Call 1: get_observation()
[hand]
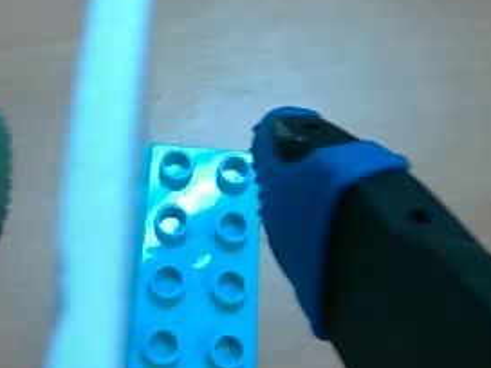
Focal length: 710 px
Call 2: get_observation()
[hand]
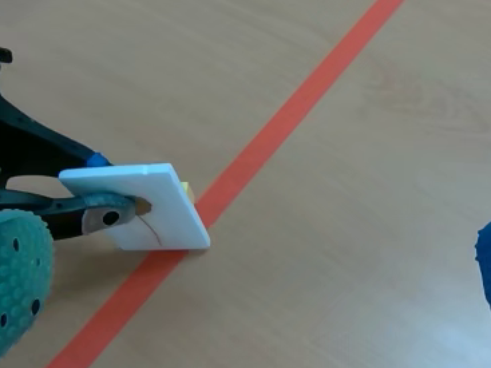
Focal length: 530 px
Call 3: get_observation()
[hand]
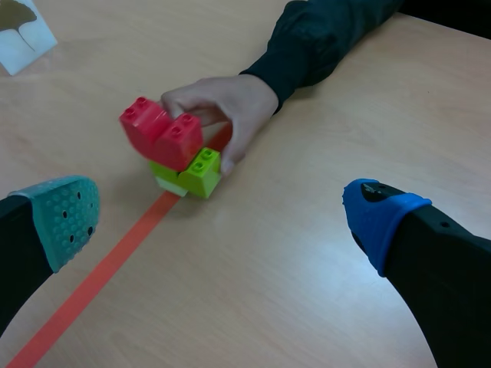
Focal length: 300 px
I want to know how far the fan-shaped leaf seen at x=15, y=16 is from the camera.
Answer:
0.410 m
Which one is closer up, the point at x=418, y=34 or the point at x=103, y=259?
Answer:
The point at x=103, y=259
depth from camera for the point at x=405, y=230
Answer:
0.083 m
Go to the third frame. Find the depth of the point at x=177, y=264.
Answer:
0.302 m
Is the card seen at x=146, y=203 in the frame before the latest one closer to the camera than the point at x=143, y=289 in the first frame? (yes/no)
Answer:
No
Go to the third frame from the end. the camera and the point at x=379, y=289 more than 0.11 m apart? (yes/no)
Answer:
No
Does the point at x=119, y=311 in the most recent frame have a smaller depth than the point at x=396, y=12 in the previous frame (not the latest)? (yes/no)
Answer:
Yes
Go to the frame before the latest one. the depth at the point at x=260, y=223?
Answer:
0.347 m
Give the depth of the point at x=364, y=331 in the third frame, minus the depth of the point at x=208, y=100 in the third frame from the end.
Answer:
0.036 m
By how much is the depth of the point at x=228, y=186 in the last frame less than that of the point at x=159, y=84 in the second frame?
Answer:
0.084 m
